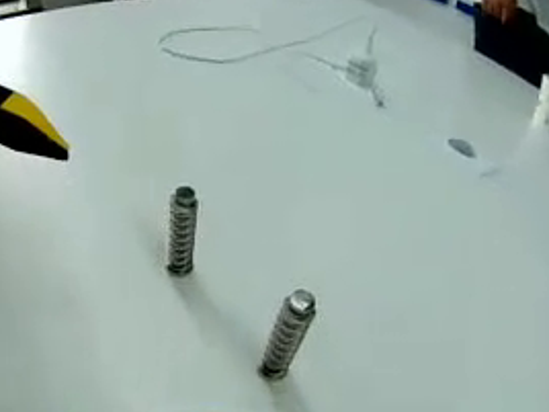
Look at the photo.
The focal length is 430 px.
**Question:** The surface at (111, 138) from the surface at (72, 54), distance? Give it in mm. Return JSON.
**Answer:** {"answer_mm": 244}

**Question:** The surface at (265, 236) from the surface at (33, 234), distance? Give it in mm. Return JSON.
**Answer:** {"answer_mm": 157}

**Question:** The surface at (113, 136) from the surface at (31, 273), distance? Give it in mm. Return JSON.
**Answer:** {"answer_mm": 171}

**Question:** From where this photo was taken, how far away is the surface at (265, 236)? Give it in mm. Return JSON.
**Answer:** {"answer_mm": 295}

